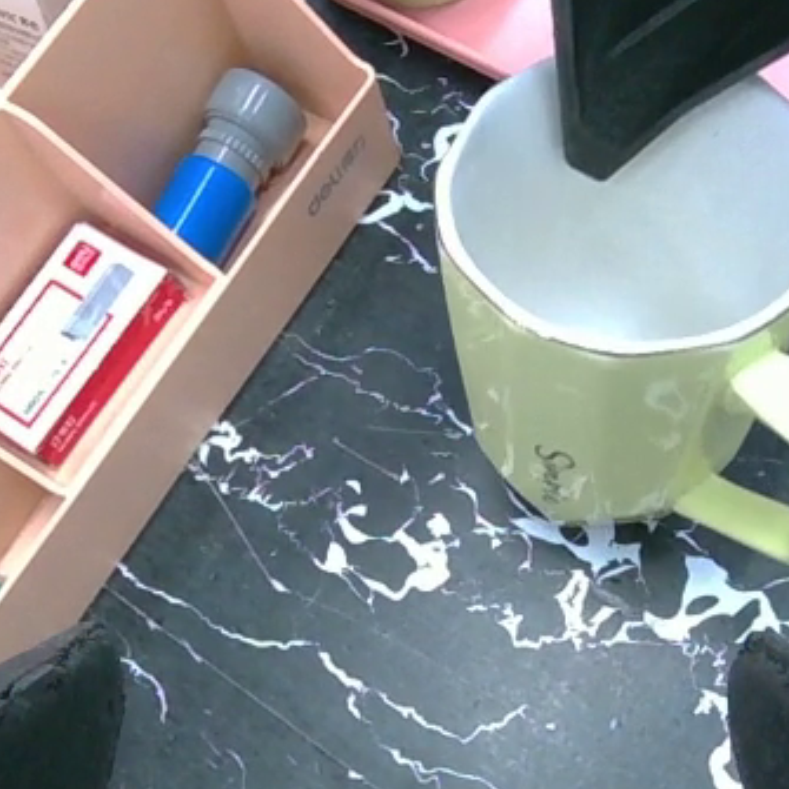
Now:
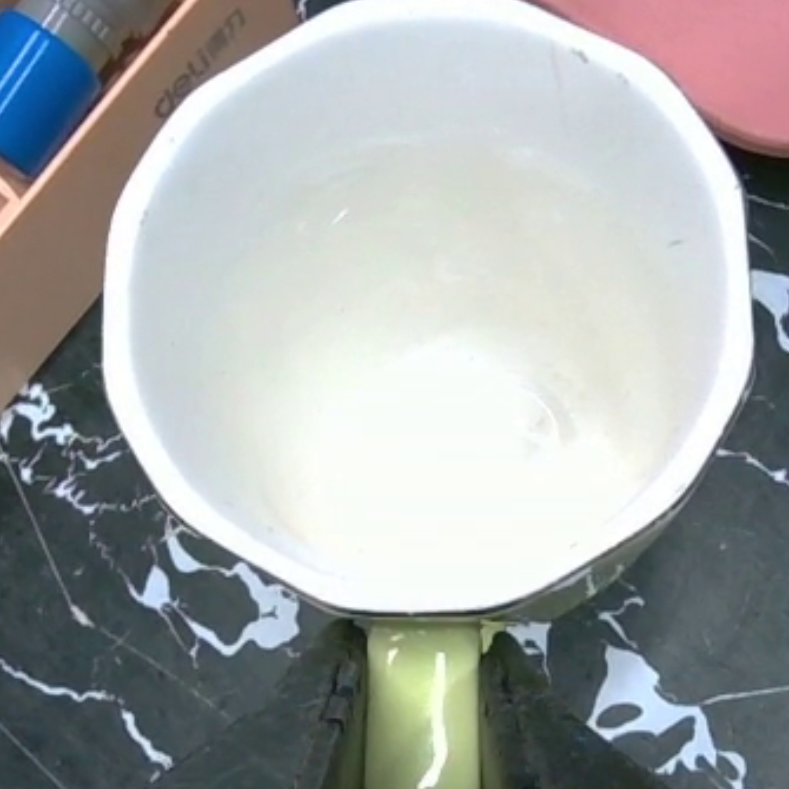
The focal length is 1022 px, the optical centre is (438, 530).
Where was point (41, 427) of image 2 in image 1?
[232, 452]
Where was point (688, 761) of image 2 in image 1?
[759, 632]
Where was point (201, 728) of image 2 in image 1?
[383, 656]
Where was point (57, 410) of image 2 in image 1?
[243, 438]
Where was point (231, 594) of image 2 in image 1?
[394, 555]
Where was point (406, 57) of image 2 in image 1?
[528, 131]
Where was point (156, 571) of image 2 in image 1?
[334, 545]
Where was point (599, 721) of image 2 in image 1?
[687, 610]
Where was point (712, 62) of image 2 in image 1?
hidden
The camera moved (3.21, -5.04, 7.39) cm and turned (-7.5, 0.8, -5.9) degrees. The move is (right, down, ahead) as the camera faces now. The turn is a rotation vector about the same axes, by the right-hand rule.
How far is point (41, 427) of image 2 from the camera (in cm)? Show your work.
Same point in image 1: (232, 452)
Lens distortion: small
With the camera's turn undone = (232, 452) rotated by (7.5, -0.8, 5.9) degrees = (229, 293)
Shift in x = 229 - 41 = 188 px
Pixels from centre = 229 - 438 = -209 px
Depth = (focal length × move right - pixels from centre × move ahead) / shift = (1022 × 3.21 - (-209) × 7.39) / 188 = (3280.62 - (-1544.51)) / 188 = 4825.13 / 188 = 25.7 cm
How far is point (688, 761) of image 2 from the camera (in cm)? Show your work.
Same point in image 1: (759, 632)
Lens distortion: small
With the camera's turn undone = (759, 632) rotated by (7.5, -0.8, 5.9) degrees = (736, 529)
Shift in y = 529 - 761 = -232 px
Pixels from centre = 529 - 530 = -1 px
Depth = (focal length × move down - pixels from centre × move ahead) / shift = (1022 × (-5.04) - (-1) × 7.39) / (-232) = (-5150.88 - (-7.39)) / (-232) = -5143.49 / (-232) = 22.2 cm
